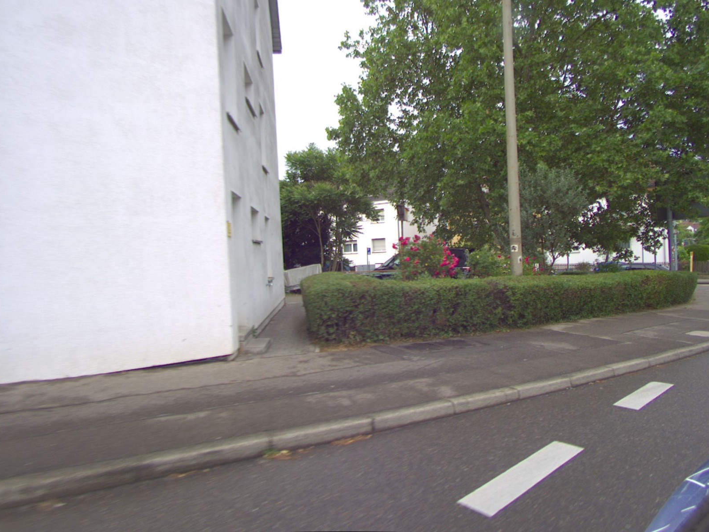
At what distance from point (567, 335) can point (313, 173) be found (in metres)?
22.8

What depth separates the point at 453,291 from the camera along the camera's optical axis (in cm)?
815

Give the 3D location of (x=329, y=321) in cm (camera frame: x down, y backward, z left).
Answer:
(88, -727, 43)

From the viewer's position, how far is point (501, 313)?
9.21m

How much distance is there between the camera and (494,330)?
891cm

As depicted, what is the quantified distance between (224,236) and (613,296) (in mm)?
10037

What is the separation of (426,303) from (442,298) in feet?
1.36

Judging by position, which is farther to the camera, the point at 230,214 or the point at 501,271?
the point at 501,271

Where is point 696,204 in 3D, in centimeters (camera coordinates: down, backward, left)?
(-218, -1627, -1248)

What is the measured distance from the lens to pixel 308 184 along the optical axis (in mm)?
27659

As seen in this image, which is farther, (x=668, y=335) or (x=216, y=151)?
(x=668, y=335)

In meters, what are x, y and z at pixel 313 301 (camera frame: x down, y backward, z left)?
(0.56, -7.25, 0.67)

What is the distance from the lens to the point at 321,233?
28.3 metres

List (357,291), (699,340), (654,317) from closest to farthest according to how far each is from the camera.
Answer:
(357,291)
(699,340)
(654,317)

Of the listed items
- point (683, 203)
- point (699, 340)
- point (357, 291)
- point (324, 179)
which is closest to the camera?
point (357, 291)

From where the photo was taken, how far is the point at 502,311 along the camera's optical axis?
29.4 feet

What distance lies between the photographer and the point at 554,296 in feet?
32.4

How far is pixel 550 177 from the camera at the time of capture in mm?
13140

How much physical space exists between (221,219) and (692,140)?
17753 millimetres

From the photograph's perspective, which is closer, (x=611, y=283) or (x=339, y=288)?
(x=339, y=288)

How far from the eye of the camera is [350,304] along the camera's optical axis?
23.6 ft

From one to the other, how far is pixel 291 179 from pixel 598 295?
2089cm

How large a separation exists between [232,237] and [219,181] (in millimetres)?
840
